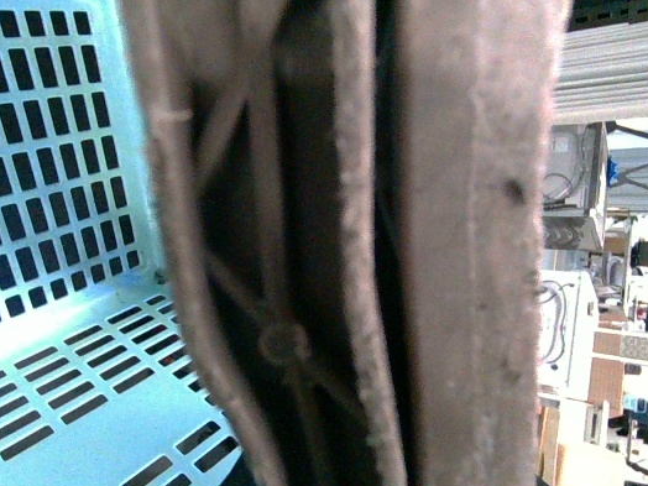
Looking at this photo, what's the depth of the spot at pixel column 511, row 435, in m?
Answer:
Around 0.05 meters.
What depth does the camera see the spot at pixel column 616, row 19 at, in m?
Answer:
Around 0.63 meters.
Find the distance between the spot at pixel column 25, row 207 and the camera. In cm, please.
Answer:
Around 13 centimeters.
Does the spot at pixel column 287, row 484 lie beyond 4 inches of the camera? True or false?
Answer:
False.
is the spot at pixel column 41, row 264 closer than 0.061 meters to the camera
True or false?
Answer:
False.
